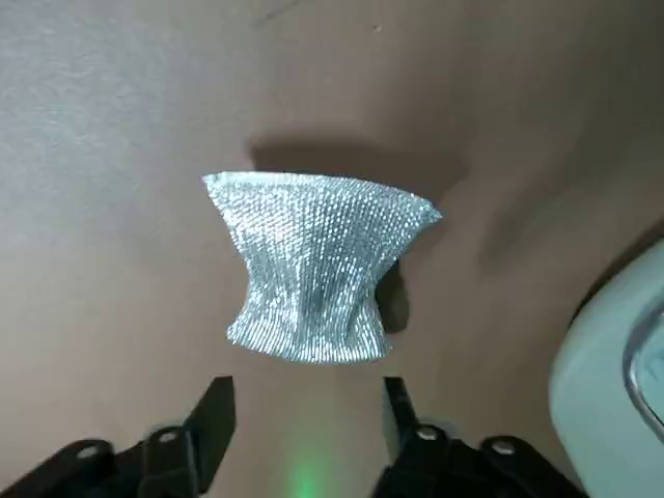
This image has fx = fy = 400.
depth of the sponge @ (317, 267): 16.0 centimetres
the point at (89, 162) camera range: 17.3 centimetres
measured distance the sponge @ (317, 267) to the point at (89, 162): 11.0 centimetres
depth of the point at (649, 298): 16.1 centimetres
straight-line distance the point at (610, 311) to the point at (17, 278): 29.4 centimetres
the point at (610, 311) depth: 17.7 centimetres
